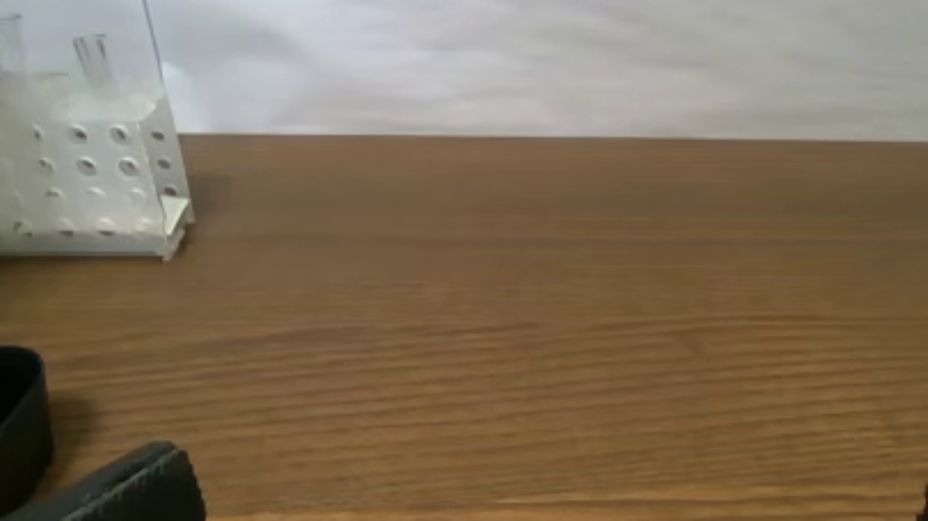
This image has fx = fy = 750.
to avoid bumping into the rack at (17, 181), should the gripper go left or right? right
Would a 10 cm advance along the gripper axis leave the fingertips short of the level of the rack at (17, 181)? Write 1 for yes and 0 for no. 1
